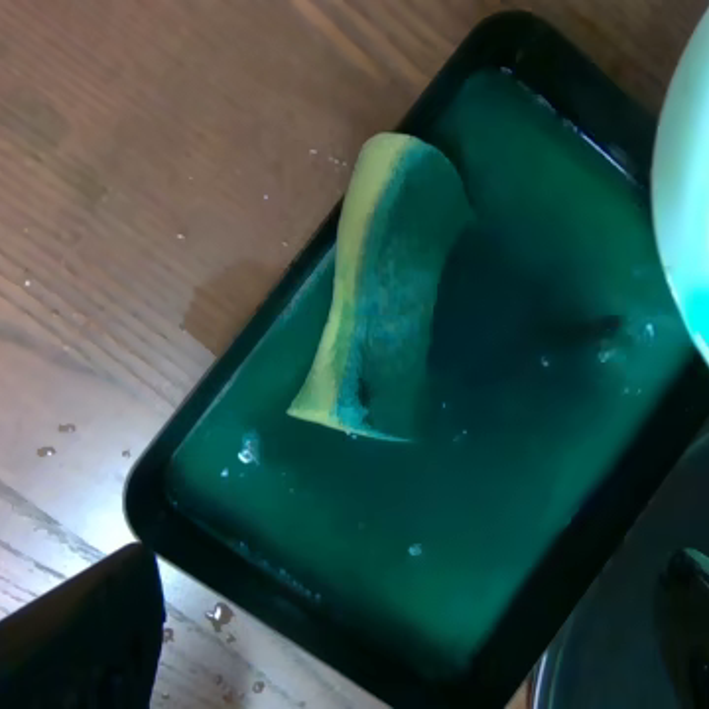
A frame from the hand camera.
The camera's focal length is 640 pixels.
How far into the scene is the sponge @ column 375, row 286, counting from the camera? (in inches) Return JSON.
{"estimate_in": 9.6}
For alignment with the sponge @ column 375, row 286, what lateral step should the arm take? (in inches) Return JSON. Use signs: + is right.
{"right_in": -0.5}
